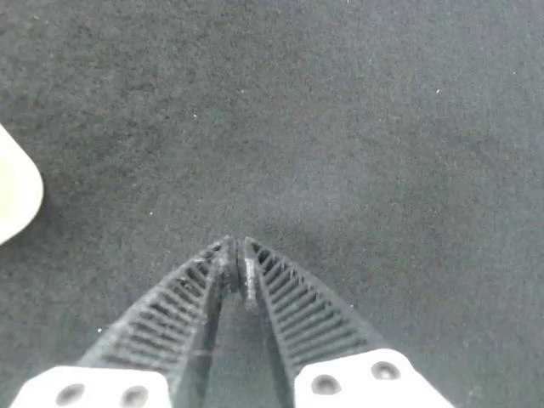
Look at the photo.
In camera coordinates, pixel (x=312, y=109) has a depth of 6.7in.
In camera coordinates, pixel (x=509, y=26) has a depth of 7.9in.
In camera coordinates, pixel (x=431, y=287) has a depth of 6.5in.
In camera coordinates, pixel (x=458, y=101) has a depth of 7.3in.
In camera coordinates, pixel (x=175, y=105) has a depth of 6.2in.
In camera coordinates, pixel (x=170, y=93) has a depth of 6.3in.
